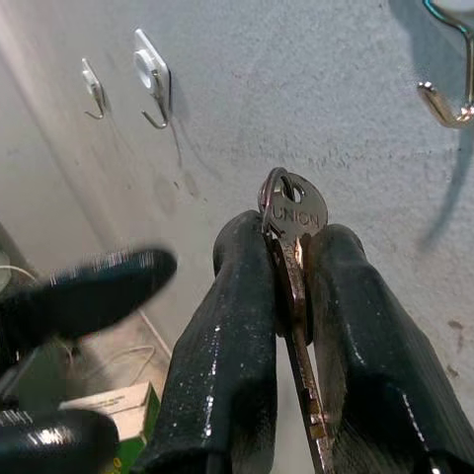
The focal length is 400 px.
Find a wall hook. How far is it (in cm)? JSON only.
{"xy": [154, 73], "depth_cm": 28.6}
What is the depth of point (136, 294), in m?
0.160
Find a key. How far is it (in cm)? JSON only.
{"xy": [292, 206], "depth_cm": 11.0}
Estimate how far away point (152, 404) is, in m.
0.975
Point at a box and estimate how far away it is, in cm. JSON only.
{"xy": [131, 407], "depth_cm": 98.9}
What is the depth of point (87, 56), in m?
0.466
